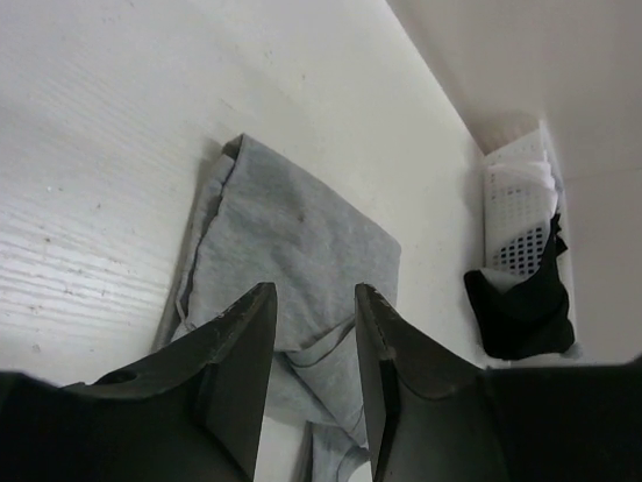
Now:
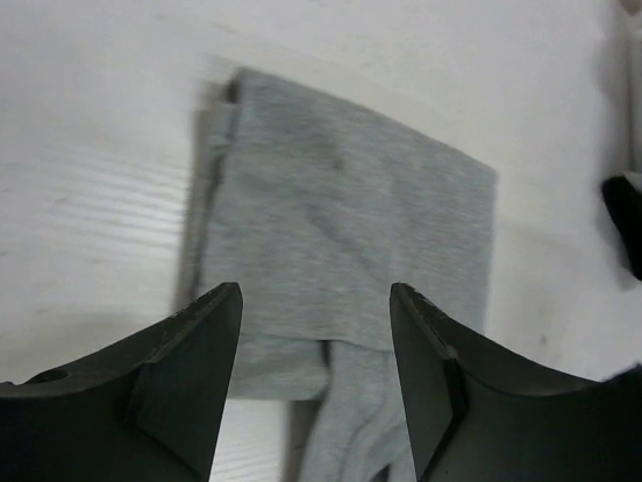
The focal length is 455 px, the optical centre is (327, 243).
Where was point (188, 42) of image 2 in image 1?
[202, 108]
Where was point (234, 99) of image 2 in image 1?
[235, 155]
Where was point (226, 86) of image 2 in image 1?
[226, 146]
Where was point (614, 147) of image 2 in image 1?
[473, 248]
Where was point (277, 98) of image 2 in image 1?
[264, 161]
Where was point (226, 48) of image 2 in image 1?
[226, 118]
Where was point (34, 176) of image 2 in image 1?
[83, 183]
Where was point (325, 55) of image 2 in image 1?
[289, 138]
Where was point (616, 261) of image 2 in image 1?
[473, 338]
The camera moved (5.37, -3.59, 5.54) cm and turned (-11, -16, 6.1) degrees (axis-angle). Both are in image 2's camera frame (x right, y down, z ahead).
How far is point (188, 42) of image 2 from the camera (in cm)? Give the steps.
Same point in image 1: (202, 108)
Lens distortion: small
With the camera's turn undone = (202, 108) rotated by (11, 16, -6.1) degrees = (309, 22)
Shift in x = 309 - 188 = 121 px
Pixels from centre = 309 - 327 = -18 px
Depth = (focal length * move right - pixels from centre * move ahead) / shift = (455 * 5.37 - (-18) * 5.54) / 121 = (2443.35 - (-99.72)) / 121 = 2543.07 / 121 = 21.0 cm
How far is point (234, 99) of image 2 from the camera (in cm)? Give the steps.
Same point in image 1: (235, 155)
Lens distortion: small
With the camera's turn undone = (235, 155) rotated by (11, 16, -6.1) degrees = (348, 66)
Shift in x = 348 - 234 = 114 px
Pixels from centre = 348 - 327 = 21 px
Depth = (focal length * move right - pixels from centre * move ahead) / shift = (455 * 5.37 - 21 * 5.54) / 114 = (2443.35 - 116.34) / 114 = 2327.01 / 114 = 20.4 cm
